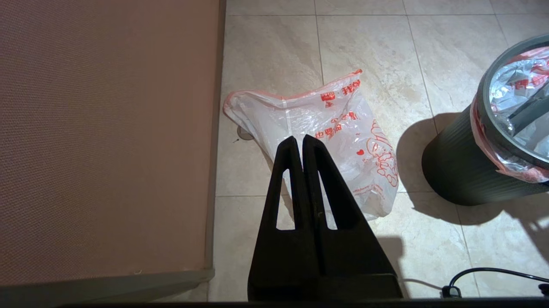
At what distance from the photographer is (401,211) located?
695 mm

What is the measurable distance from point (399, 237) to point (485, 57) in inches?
27.69

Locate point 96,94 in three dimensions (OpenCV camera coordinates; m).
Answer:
(-0.159, -0.054, 0.251)

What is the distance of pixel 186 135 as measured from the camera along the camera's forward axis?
49.6 cm

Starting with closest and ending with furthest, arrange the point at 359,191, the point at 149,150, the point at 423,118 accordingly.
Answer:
the point at 149,150 < the point at 359,191 < the point at 423,118

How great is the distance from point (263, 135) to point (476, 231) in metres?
0.574

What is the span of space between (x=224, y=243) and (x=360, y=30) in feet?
2.651

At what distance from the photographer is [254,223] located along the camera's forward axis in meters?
0.665

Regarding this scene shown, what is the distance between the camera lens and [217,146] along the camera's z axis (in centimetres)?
74.2

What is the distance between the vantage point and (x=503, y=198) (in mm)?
571

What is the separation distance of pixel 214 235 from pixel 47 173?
0.480 meters

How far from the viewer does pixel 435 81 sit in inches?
34.44

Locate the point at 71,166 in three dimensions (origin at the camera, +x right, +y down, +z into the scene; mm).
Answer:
(-160, 10, 221)

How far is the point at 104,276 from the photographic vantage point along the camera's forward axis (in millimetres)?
259

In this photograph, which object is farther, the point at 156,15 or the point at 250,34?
the point at 250,34

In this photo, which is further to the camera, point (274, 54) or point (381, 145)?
point (274, 54)

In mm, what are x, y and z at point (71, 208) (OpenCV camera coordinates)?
(-159, 43, 219)

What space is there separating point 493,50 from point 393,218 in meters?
0.720

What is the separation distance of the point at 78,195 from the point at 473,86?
1040 millimetres

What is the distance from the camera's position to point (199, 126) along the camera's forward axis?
583mm

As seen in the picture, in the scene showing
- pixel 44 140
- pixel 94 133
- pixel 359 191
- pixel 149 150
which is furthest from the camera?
pixel 359 191

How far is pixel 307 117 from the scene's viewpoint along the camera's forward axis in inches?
29.87
